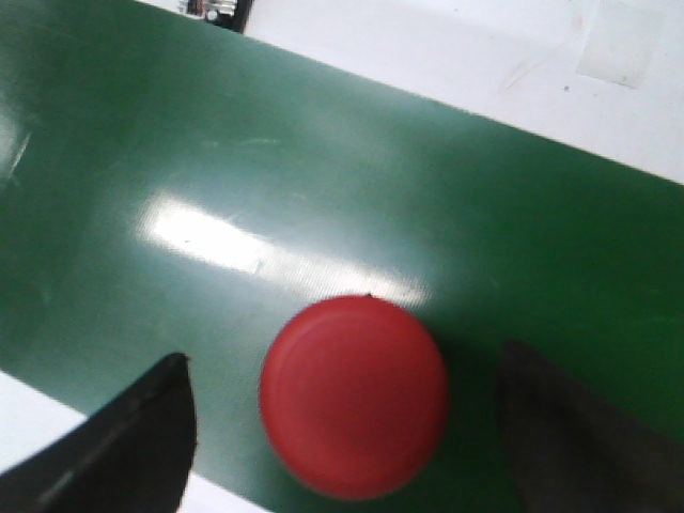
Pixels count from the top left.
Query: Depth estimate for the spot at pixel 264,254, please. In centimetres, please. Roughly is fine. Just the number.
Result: 19
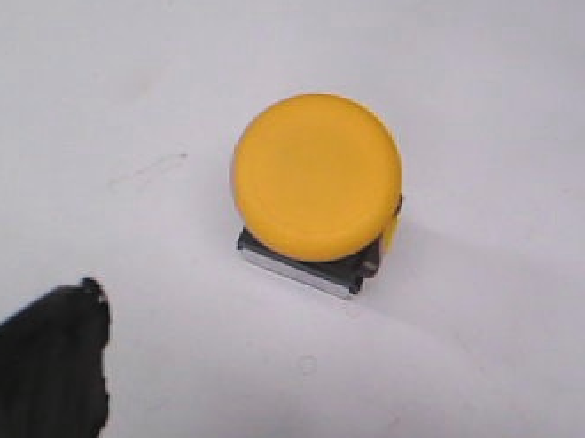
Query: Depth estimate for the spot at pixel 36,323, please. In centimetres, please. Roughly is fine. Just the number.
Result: 10
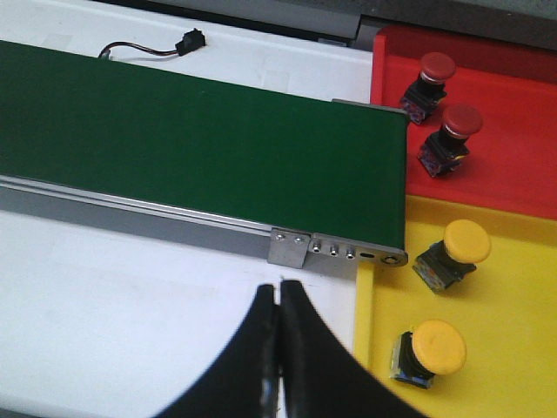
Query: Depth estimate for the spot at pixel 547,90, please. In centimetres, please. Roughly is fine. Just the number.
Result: 56
